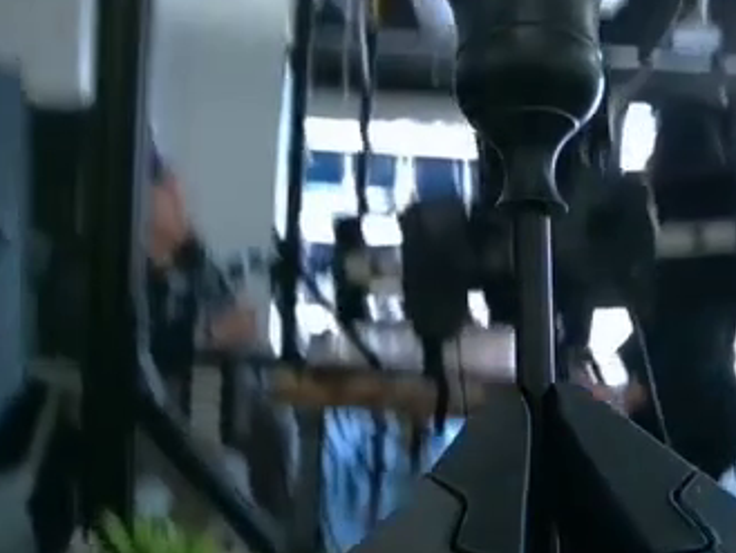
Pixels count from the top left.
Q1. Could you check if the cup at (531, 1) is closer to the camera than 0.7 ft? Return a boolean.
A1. true

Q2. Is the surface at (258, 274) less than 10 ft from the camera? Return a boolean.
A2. true

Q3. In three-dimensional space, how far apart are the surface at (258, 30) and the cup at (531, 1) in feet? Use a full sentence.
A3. The surface at (258, 30) and the cup at (531, 1) are 10.8 ft apart.

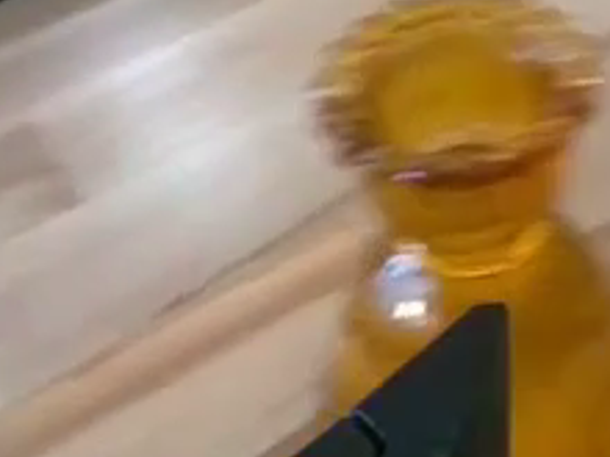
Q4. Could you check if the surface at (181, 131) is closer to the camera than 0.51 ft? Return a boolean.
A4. false

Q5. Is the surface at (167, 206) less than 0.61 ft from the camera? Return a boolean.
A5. false

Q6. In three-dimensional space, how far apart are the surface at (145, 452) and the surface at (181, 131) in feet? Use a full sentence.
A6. The surface at (145, 452) and the surface at (181, 131) are 0.3 ft apart.

